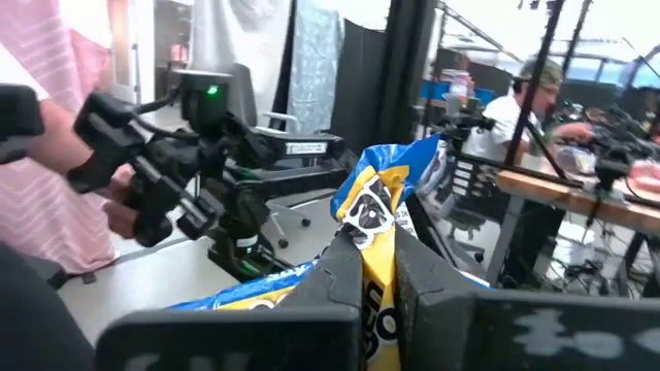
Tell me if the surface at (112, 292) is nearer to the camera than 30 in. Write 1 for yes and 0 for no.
0
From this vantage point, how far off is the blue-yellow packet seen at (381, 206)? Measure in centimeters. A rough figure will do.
About 10 cm.
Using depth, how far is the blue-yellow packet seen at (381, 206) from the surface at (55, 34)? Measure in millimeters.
~1447 mm
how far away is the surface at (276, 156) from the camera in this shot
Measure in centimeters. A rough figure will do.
Maybe 52 cm.
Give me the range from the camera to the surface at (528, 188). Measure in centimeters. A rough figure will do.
Looks like 124 cm.
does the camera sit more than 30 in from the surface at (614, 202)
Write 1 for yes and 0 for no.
1
